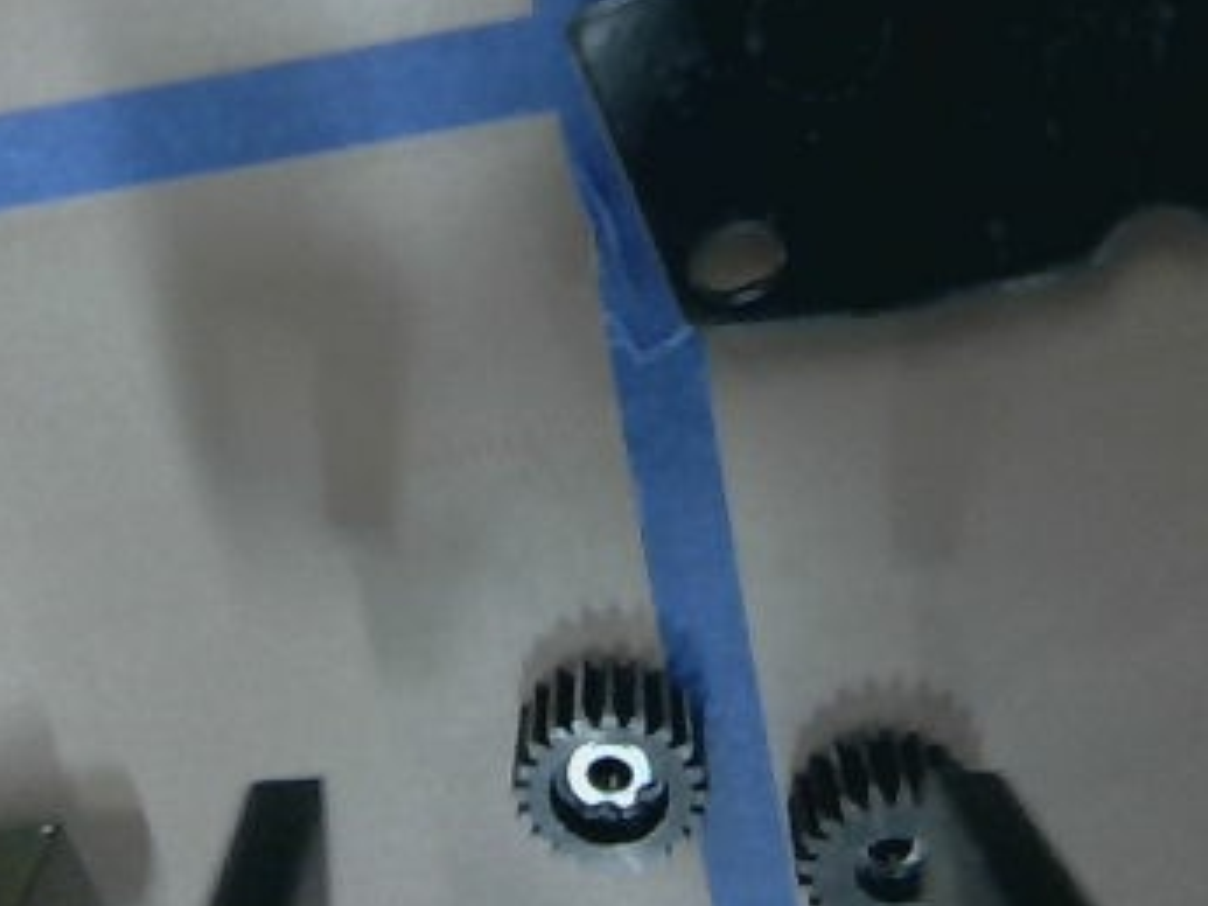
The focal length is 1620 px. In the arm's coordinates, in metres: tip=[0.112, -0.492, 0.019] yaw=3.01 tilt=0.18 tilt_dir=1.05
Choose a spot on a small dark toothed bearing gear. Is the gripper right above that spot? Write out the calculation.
Small dark toothed bearing gear: pixel (607, 774)
Going straight down, the gripper lands at: (621, 745)
Offset right in the picture ≈ -0.002 m
Offset up in the picture ≈ -0.006 m
Picture right, in the arm's axes = (cos(yaw), sin(yaw)) = (cos(3.01), sin(3.01)) = (-0.991, 0.131)
Picture up, in the arm's axes = (-sin(yaw), cos(yaw)) = (-0.131, -0.991)
Move = offset right * picture right + offset up * picture up = -0.002 * (-0.991, 0.131) + (-0.006) * (-0.131, -0.991) = (0.003, 0.006) m
Target = tip + move = (0.112, -0.492) + (0.003, 0.006) = (0.115, -0.486) m
Distance to move = sqrt(0.003^2 + 0.006^2) = 0.007 m
Lined up (within 0.02 m)? 0.007 < 0.02, so yes
